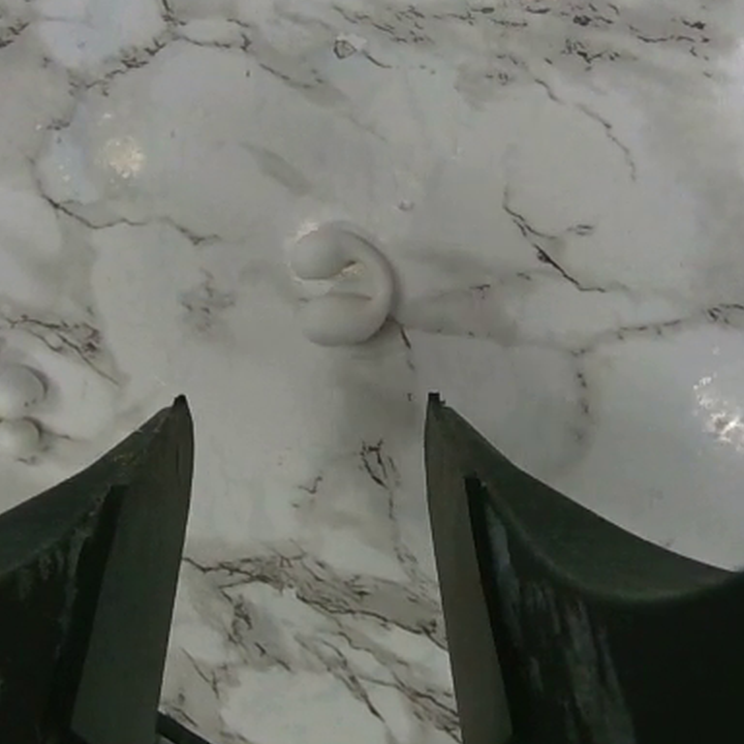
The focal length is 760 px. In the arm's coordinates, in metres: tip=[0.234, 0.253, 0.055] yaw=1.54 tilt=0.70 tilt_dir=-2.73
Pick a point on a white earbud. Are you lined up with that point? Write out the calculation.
White earbud: at (340, 318)
Where the gripper would land, going straight down: (375, 363)
Error right in the image ≈ -0.009 m
Error up in the image ≈ 0.011 m
Image right, in the arm's axes = (cos(yaw), sin(yaw)) = (cos(1.54), sin(1.54)) = (0.031, 1.000)
Image up, in the arm's axes = (-sin(yaw), cos(yaw)) = (-1.000, 0.031)
Move = error right × image right + error up × image up = -0.009 × (0.031, 1.000) + 0.011 × (-1.000, 0.031) = (-0.011, -0.009) m
Target = tip + move = (0.234, 0.253) + (-0.011, -0.009) = (0.223, 0.244) m
Length of the move = √((-0.011)² + (-0.009)²) = 0.014 m
Lined up (within 0.02 m)? 0.014 < 0.02, so yes
